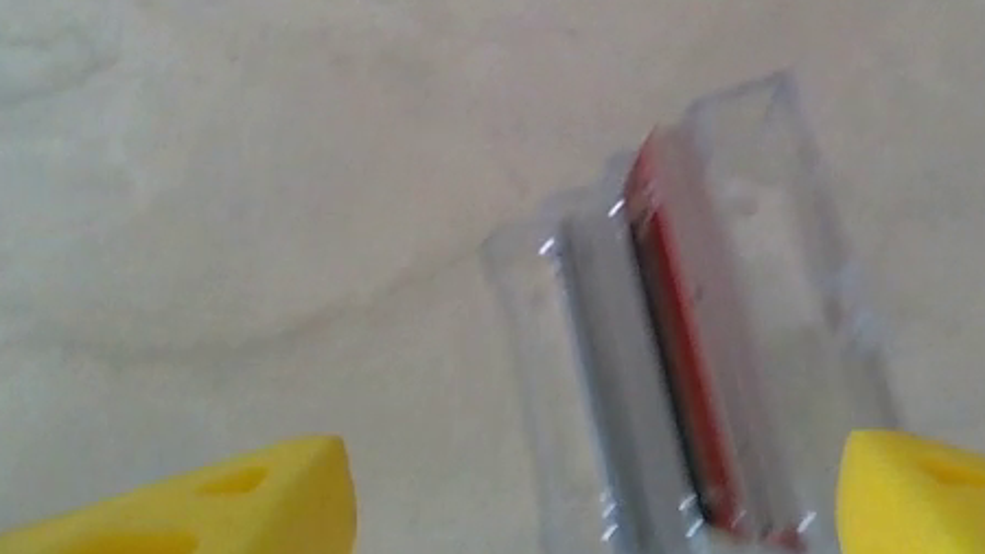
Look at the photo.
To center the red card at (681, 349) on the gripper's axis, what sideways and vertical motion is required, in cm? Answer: 2.9 centimeters right and 9.8 centimeters down.
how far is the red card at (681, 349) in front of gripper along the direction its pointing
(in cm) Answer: 14.2 centimeters.
